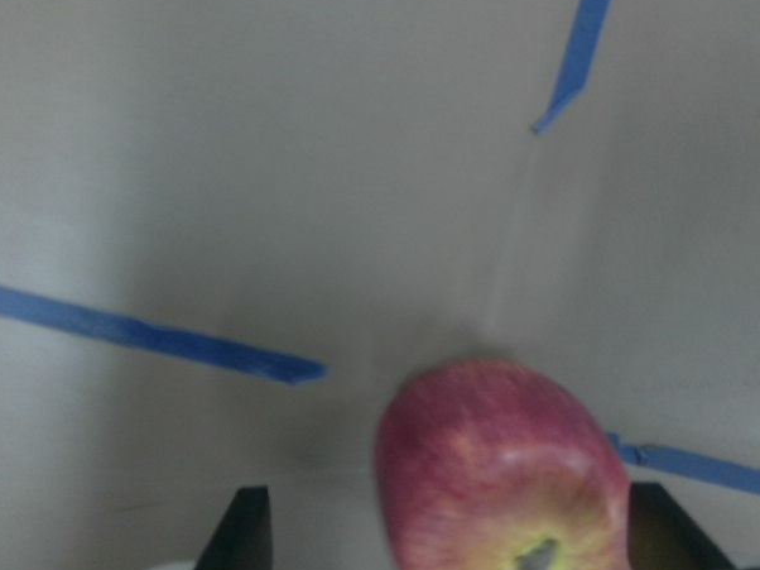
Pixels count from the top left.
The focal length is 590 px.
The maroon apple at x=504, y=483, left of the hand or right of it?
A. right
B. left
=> A
